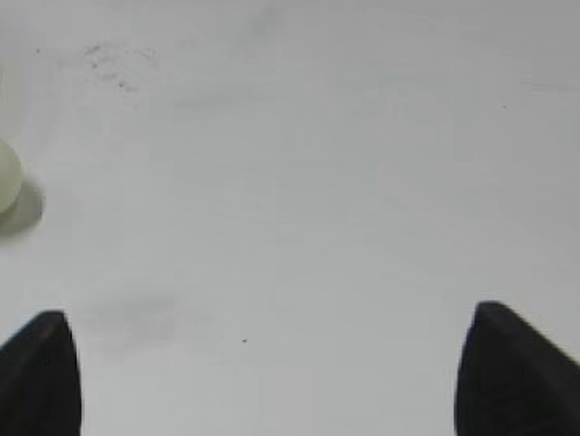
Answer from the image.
<question>How far away does the spot at (290,198) sit from the point where this was shot?
[1] 0.41 m
[2] 0.25 m</question>
<answer>1</answer>
<question>So which is further, the spot at (342,74) or the spot at (184,395)?
[1] the spot at (342,74)
[2] the spot at (184,395)</question>
<answer>1</answer>
<question>What's the distance between the spot at (29,112) and the spot at (67,270)?
[1] 0.28 m
[2] 0.18 m
[3] 0.12 m</question>
<answer>3</answer>
<question>Roughly how far is the spot at (111,123) from the spot at (184,395) in the actual scene?
[1] 0.27 m
[2] 0.17 m</question>
<answer>2</answer>
